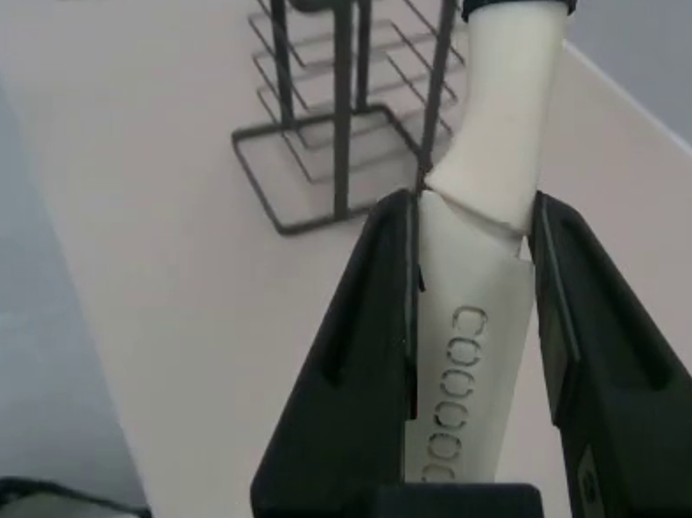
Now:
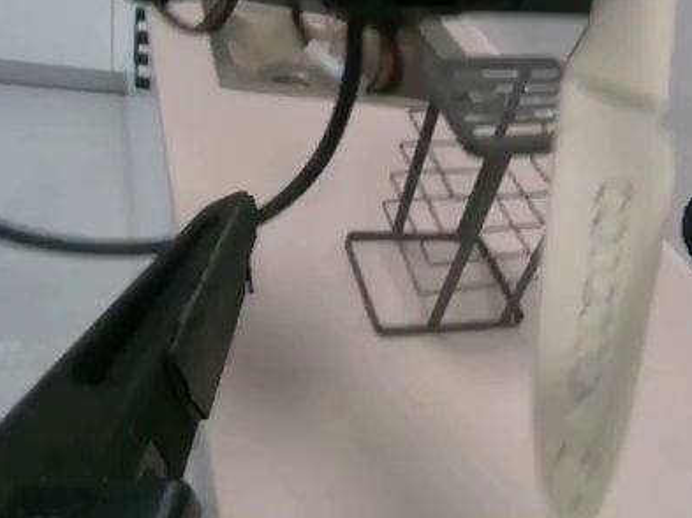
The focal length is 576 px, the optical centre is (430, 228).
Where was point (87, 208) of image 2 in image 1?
[4, 163]
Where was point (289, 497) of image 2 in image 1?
[208, 420]
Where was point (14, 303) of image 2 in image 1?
out of view
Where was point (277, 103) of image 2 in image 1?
[131, 2]
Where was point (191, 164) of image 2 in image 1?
[38, 95]
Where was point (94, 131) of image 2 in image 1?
out of view
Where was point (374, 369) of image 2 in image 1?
[283, 271]
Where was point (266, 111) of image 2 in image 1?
[120, 15]
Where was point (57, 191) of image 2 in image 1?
out of view
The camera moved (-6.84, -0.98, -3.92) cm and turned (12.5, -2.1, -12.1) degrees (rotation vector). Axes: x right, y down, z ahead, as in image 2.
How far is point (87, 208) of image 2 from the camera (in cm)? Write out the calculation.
Match in image 1: (4, 163)
Lens distortion: small
Corrected for the turn = (4, 163) rotated by (-12.5, 2.1, 12.1) degrees = (51, 206)
Disparity in x = 51 − 87 = -36 px
Pixels from centre = 51 − 430 = -379 px
Depth = (focal length × move right − pixels from centre × move ahead) / disparity = (576 × (-6.84) − (-379) × (-3.92)) / (-36) = (-3939.84 − 1485.68) / (-36) = -5425.52 / (-36) = 150.7 cm
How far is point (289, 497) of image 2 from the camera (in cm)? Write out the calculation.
Match in image 1: (208, 420)
Lens distortion: small
Corrected for the turn = (208, 420) rotated by (-12.5, 2.1, 12.1) degrees = (161, 512)
Disparity in x = 161 − 289 = -128 px
Pixels from centre = 161 − 430 = -269 px
Depth = (focal length × move right − pixels from centre × move ahead) / disparity = (576 × (-6.84) − (-269) × (-3.92)) / (-128) = (-3939.84 − 1054.48) / (-128) = -4994.32 / (-128) = 39.0 cm
